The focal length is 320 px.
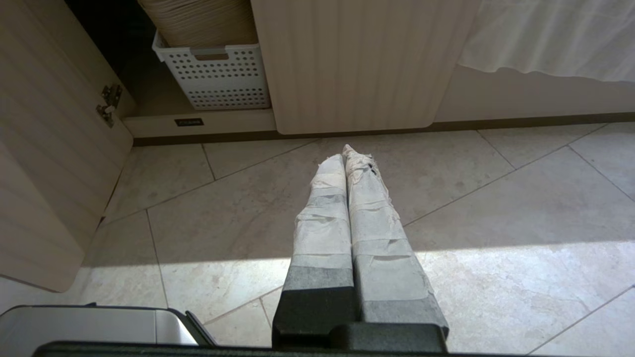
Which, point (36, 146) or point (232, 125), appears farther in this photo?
point (232, 125)

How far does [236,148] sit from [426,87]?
52.7cm

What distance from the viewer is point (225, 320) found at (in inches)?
26.29

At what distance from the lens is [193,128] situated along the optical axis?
857mm

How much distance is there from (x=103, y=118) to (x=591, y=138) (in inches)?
50.62

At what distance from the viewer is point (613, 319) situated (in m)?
0.647

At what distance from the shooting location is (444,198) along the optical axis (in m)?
0.807

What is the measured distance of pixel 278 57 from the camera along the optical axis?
0.662 meters

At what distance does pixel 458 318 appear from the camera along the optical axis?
2.151ft

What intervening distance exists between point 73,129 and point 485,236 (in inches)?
37.23

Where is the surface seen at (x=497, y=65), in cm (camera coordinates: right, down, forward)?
(38.7, -24.7, 69.6)

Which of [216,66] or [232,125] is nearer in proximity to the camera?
[216,66]

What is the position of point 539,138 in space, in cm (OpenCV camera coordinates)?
(61.6, -11.4, 89.9)

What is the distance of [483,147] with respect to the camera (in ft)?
2.911

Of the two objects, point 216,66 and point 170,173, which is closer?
point 216,66

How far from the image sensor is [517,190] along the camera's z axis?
0.813 metres

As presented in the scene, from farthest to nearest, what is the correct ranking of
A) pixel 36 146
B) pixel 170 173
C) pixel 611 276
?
pixel 170 173
pixel 611 276
pixel 36 146

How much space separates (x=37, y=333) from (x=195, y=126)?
0.555m

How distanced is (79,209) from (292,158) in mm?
505

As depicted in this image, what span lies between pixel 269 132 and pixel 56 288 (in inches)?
23.29

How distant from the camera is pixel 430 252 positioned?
2.405 feet

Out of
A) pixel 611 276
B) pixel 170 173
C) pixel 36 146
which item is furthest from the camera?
pixel 170 173

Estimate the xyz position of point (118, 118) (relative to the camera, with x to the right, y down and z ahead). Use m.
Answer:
(-0.512, -0.153, 0.809)
